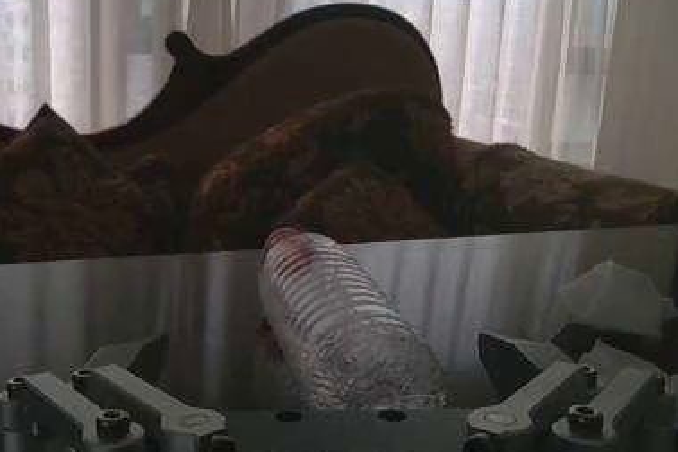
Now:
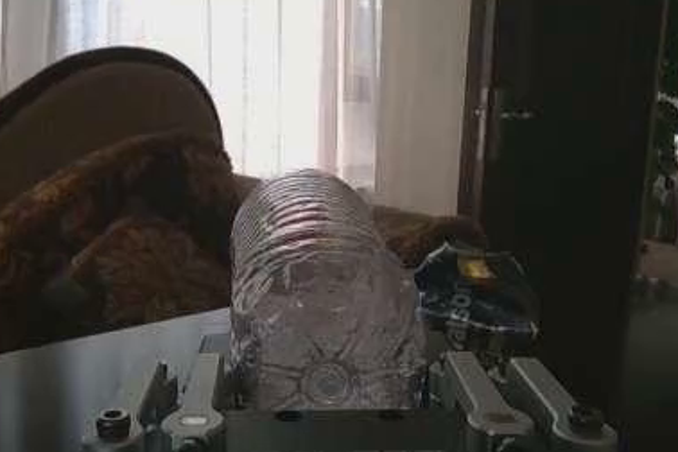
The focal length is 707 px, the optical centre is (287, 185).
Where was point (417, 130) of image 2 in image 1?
[650, 103]
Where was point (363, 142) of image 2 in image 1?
[583, 118]
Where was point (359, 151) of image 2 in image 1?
[578, 127]
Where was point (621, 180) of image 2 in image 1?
out of view
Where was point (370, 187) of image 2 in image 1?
[587, 164]
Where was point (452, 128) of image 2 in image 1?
out of view
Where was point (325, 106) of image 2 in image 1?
[545, 76]
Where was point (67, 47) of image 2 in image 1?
[294, 4]
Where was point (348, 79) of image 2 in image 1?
[573, 50]
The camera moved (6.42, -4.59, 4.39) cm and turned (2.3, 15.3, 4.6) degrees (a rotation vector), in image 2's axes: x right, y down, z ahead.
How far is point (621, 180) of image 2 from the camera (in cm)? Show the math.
Same point in image 1: out of view, so can't triangulate
Estimated depth: about 262.1 cm
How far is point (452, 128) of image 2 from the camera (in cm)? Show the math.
Same point in image 1: out of view, so can't triangulate
Estimated depth: about 238.7 cm
